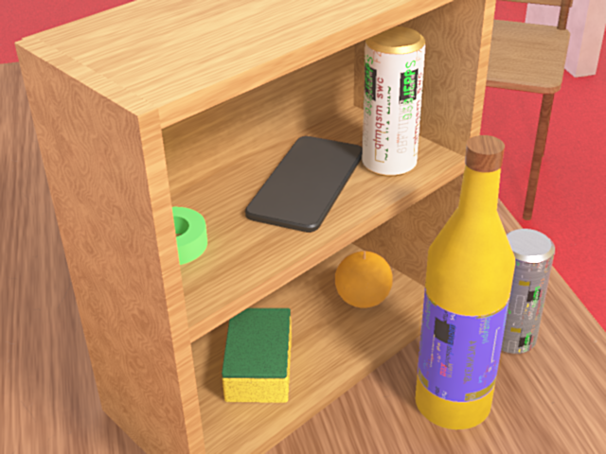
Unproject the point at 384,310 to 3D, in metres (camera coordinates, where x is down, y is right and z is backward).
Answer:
(0.094, 0.091, -0.942)

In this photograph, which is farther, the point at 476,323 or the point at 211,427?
the point at 211,427

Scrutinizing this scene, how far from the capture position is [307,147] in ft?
2.77

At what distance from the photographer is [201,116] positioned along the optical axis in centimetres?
77.7

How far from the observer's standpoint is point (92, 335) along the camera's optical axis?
77.6 centimetres

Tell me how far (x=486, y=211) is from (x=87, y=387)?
1.492 ft

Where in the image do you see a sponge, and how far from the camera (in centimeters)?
[258, 356], 83.3 centimeters

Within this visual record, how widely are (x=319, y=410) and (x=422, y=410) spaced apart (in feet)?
0.34

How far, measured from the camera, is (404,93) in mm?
756

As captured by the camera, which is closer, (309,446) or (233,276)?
(233,276)

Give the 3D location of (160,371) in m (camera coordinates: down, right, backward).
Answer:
(0.117, -0.116, -0.686)

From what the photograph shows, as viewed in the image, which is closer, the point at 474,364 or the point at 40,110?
the point at 40,110

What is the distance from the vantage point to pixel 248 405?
2.740ft

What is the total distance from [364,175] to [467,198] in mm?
144

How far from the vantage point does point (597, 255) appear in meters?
2.44

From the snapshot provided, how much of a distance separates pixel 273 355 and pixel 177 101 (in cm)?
36.0

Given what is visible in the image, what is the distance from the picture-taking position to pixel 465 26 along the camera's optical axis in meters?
0.77

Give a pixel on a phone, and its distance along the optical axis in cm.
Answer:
[305,184], 78.9 cm

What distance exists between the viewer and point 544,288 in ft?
2.81
